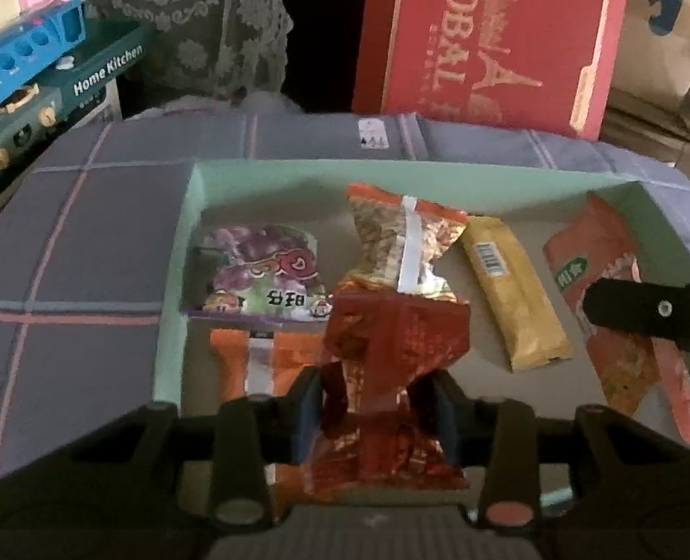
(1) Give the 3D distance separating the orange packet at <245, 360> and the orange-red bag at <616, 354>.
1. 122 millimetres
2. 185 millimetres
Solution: 2.
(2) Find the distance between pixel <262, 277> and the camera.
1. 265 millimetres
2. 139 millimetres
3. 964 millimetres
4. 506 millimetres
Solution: 1.
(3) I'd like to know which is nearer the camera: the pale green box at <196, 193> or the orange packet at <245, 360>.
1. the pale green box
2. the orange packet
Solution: 2.
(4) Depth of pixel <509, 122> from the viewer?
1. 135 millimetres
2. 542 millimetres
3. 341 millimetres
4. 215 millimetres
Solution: 2.
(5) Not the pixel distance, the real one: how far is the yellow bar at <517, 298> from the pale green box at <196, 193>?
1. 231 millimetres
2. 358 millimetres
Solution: 1.
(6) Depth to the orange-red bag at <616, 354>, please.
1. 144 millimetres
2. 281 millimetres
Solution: 1.
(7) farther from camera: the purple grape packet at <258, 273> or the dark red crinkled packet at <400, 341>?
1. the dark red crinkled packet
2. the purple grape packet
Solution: 2.
